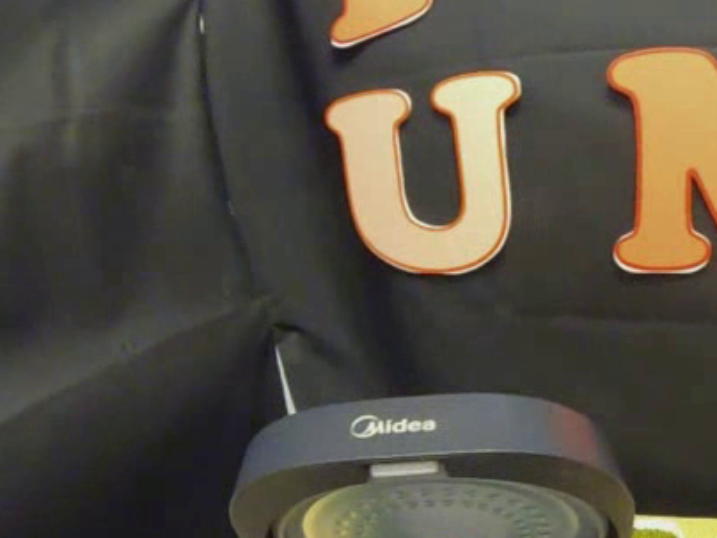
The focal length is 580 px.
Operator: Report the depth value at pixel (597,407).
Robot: About 28.0 in
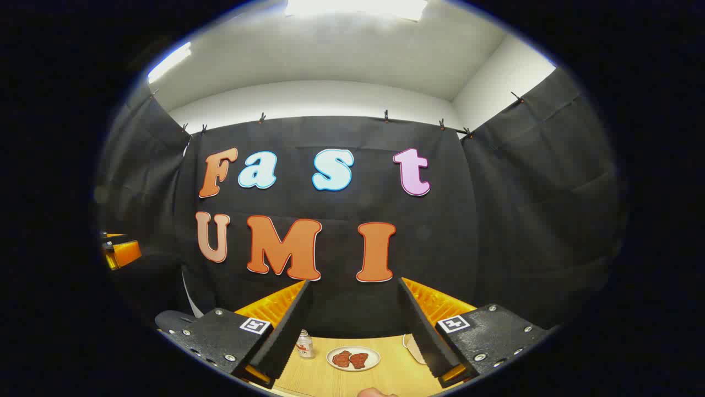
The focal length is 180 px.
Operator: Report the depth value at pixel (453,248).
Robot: About 29.3 in
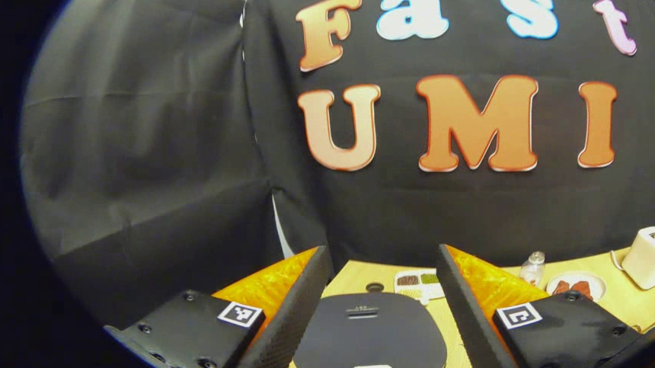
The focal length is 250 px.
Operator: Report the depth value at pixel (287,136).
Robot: About 42.0 in
